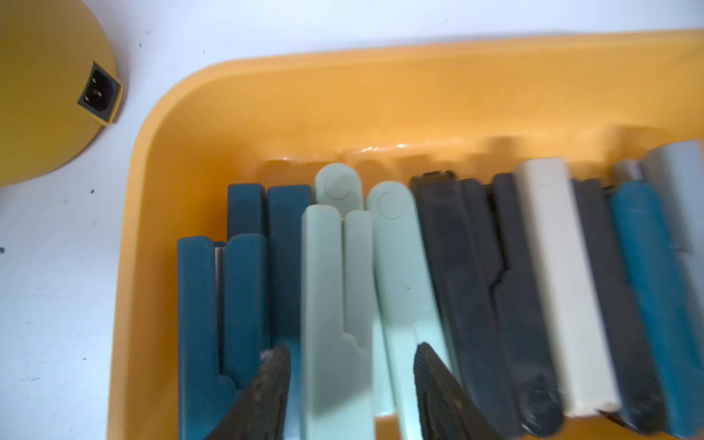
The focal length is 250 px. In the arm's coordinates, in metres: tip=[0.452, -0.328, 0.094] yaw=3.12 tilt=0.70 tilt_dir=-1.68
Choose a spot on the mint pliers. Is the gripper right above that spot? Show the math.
Mint pliers: pixel (334, 304)
Where the gripper would land: (347, 340)
Error right in the image ≈ -0.006 m
Error up in the image ≈ 0.016 m
Image right, in the arm's axes = (cos(yaw), sin(yaw)) = (cos(3.12), sin(3.12)) = (-1.000, 0.022)
Image up, in the arm's axes = (-sin(yaw), cos(yaw)) = (-0.022, -1.000)
Move = error right * image right + error up * image up = -0.006 * (-1.000, 0.022) + 0.016 * (-0.022, -1.000) = (0.006, -0.016) m
Goal = tip + move = (0.452, -0.328) + (0.006, -0.016) = (0.458, -0.344) m
Length of the move = sqrt(0.006^2 + (-0.016)^2) = 0.017 m
Lined up (within 0.02 m)? 0.017 < 0.02, so yes
